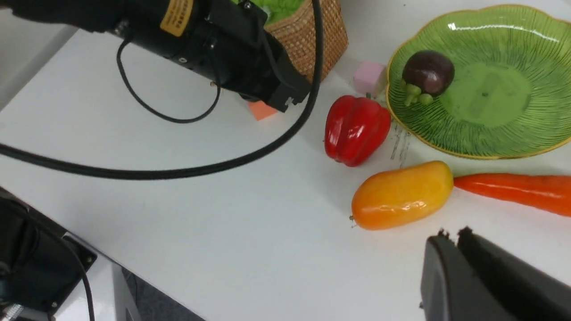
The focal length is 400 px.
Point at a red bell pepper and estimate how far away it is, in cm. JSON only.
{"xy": [357, 125], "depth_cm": 48.6}
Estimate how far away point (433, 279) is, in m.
0.093
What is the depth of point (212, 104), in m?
0.667
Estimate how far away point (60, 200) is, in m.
0.665
